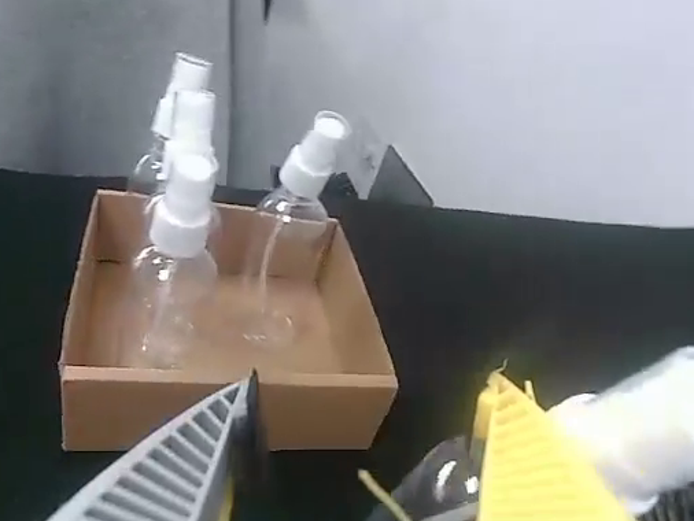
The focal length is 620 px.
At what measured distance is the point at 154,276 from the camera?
28.3 cm

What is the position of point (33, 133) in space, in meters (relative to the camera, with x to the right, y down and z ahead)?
(-0.333, -0.135, 0.655)

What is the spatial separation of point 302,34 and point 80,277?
181.2 cm

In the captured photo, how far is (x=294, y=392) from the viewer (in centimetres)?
30.4

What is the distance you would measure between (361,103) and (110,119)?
1129mm

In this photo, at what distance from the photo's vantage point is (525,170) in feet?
3.881

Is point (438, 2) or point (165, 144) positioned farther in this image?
point (438, 2)

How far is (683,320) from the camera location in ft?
1.852

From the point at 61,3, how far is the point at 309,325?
16.65 inches

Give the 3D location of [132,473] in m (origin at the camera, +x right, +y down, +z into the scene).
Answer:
(-0.033, 0.033, 0.095)

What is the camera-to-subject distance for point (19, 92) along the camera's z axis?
24.69 inches

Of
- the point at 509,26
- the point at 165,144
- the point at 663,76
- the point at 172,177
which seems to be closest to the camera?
the point at 172,177

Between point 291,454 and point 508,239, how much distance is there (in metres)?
0.347

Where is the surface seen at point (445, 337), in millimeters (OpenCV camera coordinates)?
(70, 55, 446)

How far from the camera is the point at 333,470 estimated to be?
328 millimetres

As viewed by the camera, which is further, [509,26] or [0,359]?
[509,26]

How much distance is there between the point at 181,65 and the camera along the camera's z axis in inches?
12.77

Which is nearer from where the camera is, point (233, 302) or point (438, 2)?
point (233, 302)

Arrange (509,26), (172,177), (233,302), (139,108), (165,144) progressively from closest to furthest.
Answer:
(172,177), (165,144), (233,302), (139,108), (509,26)

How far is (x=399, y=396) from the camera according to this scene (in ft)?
1.268

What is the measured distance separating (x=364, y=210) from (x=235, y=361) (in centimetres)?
23.8

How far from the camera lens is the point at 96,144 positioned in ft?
2.246

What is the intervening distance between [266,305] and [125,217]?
107 millimetres
